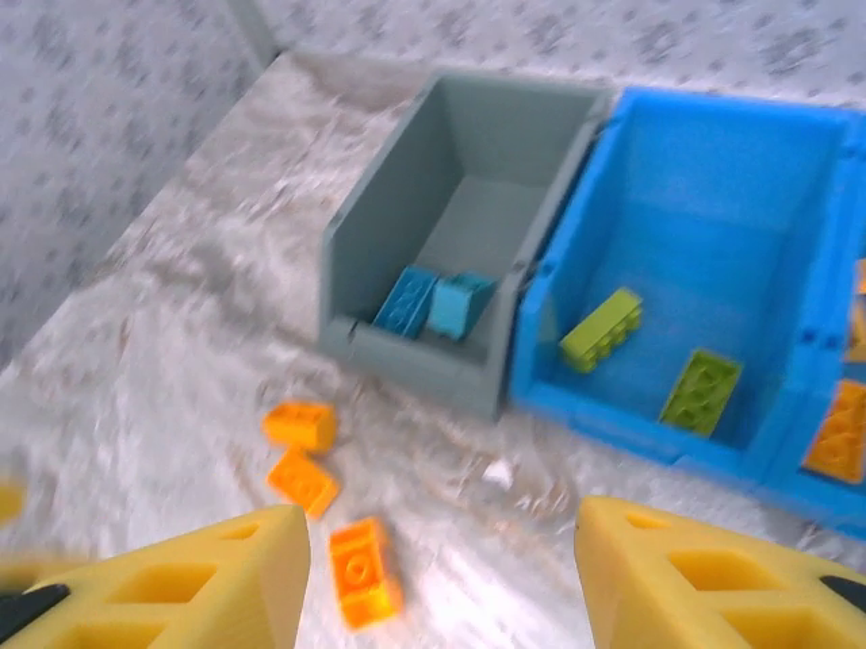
[request] Which is farther from the robot gripper's fingertips: the orange plastic brick near 368,588, or the bright blue bin near 708,203?
[reply] The bright blue bin.
[request] The lime green lego near 605,327 stays put; if you carried the orange plastic brick near 368,588 there, would you move it right or left across the image?
[reply] Right.
[request] Which vertical direction in the image is the orange plastic brick near 368,588 from the lime green lego near 605,327? Answer up or down.
[reply] Down.
